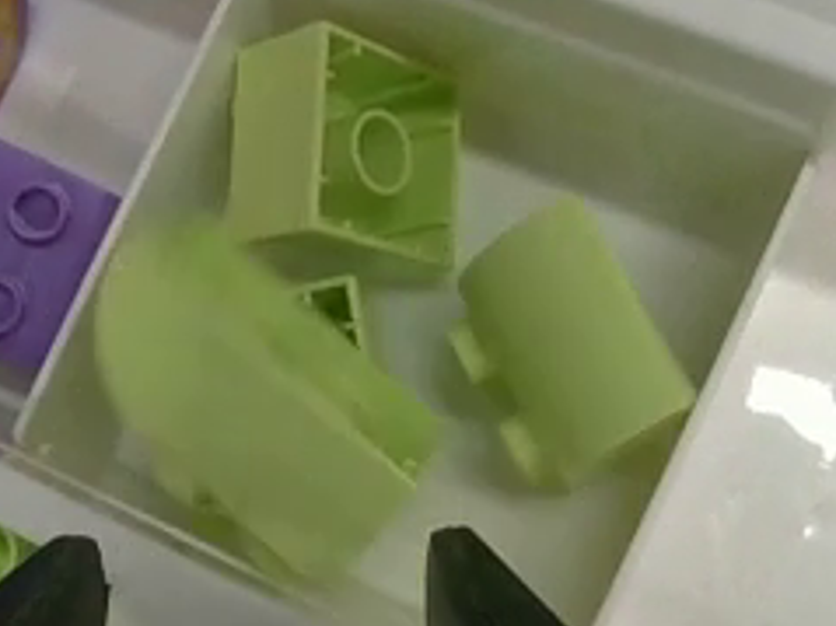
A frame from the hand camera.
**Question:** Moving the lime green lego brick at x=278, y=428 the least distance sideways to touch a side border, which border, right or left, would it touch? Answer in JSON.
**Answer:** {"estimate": "left"}

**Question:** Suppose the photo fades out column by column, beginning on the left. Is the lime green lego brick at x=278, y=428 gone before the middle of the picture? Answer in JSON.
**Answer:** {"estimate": "yes"}

